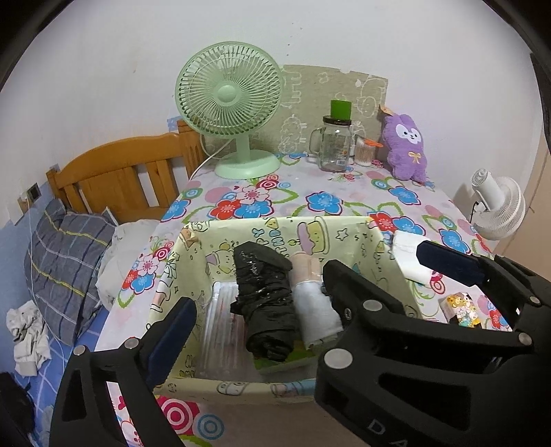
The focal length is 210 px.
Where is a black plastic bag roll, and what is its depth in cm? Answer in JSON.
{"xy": [264, 300], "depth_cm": 16.8}
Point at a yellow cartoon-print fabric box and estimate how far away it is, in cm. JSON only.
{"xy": [201, 255], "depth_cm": 21.5}
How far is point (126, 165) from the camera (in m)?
0.594
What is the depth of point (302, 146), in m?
0.611
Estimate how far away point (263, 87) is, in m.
0.325
